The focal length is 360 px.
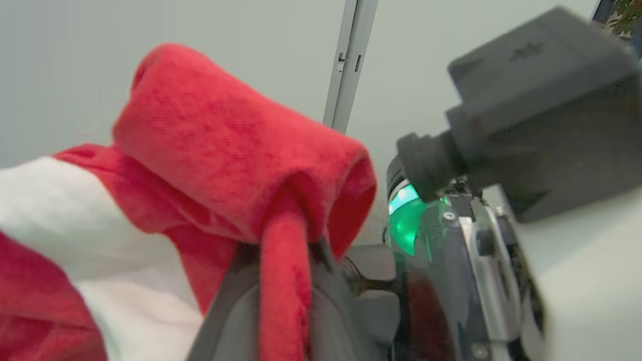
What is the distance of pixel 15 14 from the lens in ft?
1.334

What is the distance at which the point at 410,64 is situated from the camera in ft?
2.897

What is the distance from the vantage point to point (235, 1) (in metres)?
0.577

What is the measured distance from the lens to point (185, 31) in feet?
1.802

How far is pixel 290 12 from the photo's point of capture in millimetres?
645

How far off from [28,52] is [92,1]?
110 millimetres

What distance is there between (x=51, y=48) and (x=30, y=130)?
0.123m

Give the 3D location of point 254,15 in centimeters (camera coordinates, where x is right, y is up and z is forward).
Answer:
(-11.1, 27.7, 60.6)

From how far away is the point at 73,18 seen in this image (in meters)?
0.448

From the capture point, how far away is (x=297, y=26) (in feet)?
2.181

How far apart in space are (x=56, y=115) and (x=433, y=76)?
2.720 ft

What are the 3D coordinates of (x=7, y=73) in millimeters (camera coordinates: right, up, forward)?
(-416, 146, 426)

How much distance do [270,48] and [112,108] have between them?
0.955ft

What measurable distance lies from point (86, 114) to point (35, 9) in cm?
15.0

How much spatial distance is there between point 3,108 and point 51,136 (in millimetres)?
70

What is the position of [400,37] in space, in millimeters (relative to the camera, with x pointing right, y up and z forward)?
(172, 311, 824)

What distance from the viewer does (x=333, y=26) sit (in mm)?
713

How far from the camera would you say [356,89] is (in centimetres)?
82.3
